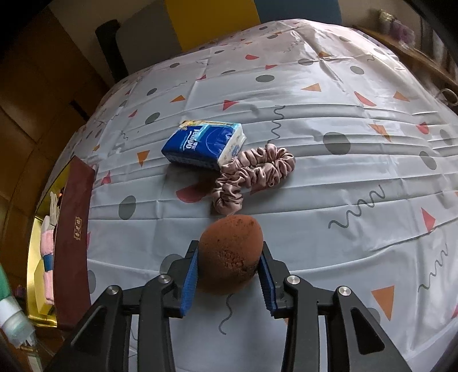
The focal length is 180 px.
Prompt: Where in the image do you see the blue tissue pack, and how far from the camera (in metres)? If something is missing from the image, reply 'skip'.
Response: column 200, row 146, 0.157 meters

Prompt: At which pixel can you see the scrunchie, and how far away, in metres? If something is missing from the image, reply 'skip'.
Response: column 252, row 174, 0.135 meters

